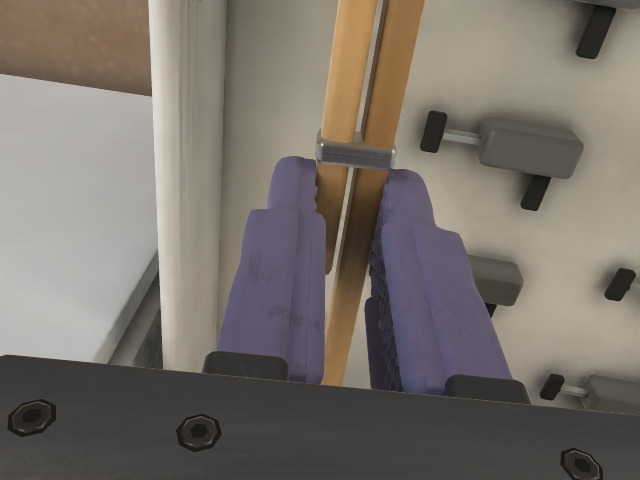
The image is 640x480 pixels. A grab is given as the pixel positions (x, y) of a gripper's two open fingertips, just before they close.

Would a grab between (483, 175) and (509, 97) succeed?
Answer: Yes

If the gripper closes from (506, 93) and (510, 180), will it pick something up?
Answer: Yes

